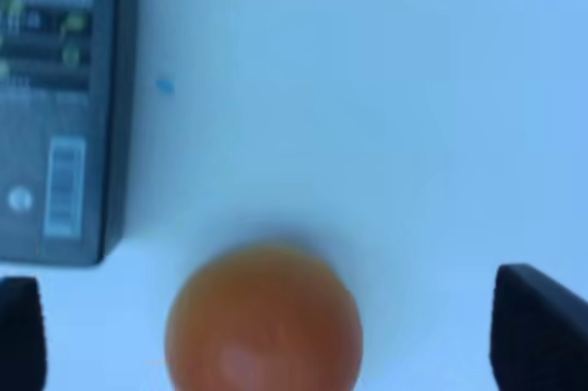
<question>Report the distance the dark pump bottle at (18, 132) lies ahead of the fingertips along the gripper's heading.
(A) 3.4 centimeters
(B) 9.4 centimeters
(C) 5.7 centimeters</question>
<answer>B</answer>
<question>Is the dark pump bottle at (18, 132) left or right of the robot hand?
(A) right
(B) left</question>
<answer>B</answer>
